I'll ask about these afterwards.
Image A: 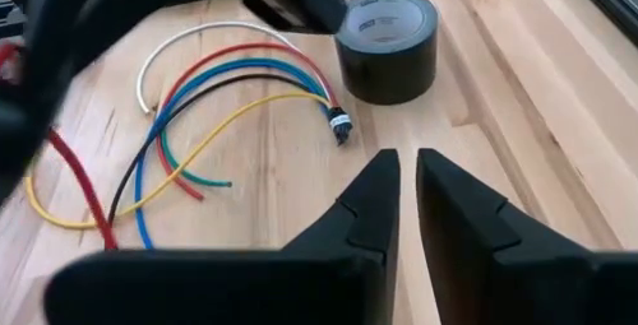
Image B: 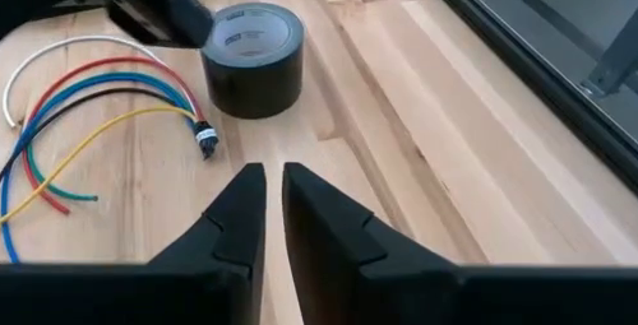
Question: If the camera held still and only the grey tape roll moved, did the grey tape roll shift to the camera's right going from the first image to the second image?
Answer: no

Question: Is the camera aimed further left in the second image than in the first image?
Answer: no

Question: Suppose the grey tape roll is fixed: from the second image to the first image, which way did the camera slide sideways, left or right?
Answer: left

